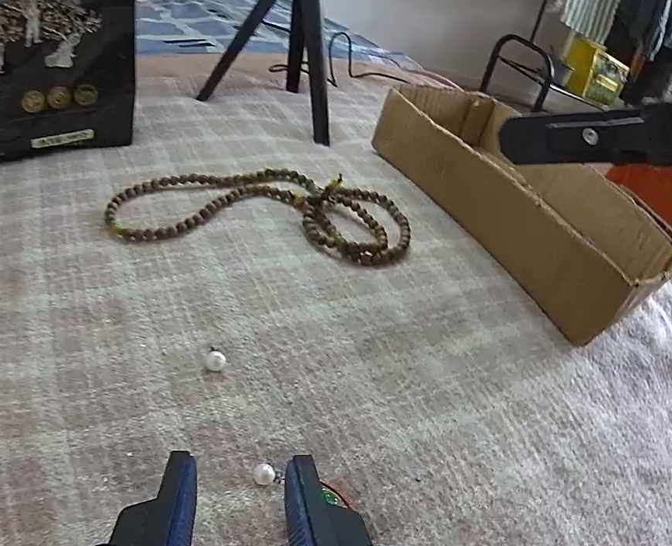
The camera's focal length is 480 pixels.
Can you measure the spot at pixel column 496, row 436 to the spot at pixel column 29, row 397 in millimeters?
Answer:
The segment joining the spot at pixel column 496, row 436 and the spot at pixel column 29, row 397 has a length of 220 mm.
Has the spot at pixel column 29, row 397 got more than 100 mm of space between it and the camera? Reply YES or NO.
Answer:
YES
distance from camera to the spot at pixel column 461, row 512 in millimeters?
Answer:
The scene depth at the spot at pixel column 461, row 512 is 186 mm.
